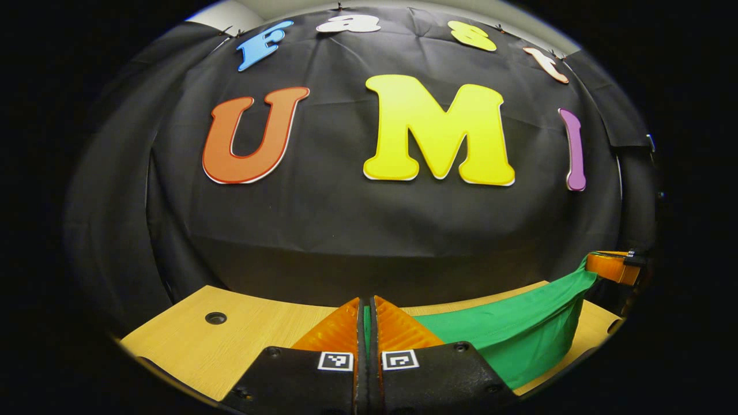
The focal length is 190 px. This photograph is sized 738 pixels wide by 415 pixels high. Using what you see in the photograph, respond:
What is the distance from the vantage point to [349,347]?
0.06 meters

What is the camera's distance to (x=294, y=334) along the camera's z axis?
25.9 centimetres

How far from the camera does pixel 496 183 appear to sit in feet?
1.01

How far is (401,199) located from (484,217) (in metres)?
0.18

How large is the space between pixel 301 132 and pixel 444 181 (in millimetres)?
291

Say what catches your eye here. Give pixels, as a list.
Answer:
- table [189,340]
- green shirt [508,335]

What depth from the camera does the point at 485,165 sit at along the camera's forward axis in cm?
30.8

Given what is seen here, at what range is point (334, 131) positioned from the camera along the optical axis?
1.017 ft

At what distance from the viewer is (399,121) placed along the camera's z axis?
12.17 inches

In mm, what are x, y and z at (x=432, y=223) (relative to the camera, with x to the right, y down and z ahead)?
(122, 27, 326)

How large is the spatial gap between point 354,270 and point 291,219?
0.549ft

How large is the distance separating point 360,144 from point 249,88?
0.36 m

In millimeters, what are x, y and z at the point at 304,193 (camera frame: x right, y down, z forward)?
(-112, -36, 324)

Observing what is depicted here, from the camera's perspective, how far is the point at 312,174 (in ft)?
1.05

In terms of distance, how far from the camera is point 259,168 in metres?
0.32
